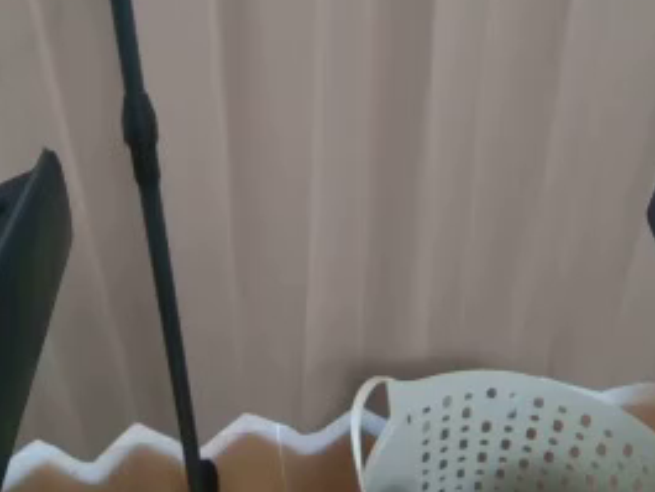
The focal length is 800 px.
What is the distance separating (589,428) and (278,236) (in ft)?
1.70

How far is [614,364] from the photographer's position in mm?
1489

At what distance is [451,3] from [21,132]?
561mm

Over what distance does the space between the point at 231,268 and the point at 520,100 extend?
485 mm

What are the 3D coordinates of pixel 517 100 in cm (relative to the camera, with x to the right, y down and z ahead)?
(25.2, -19.5, 107.1)

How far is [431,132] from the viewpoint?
1075mm

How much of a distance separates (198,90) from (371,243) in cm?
36.1

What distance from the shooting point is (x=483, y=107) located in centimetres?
106.8

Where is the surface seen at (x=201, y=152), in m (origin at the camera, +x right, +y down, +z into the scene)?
(-0.170, -0.127, 1.074)

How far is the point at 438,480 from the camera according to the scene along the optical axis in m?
1.26

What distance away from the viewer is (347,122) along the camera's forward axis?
1.07 meters

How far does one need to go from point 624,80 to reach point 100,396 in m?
0.93

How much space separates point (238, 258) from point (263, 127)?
0.770ft

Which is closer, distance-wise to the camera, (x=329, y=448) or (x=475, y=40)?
(x=475, y=40)

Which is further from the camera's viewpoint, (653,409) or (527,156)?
(653,409)

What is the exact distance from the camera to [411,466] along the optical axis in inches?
47.18

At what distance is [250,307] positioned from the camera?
1.28 m

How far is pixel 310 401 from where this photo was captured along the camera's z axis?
1.40m

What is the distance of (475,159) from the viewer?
3.684 ft

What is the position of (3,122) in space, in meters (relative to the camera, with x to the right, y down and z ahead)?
(-0.405, -0.155, 0.986)
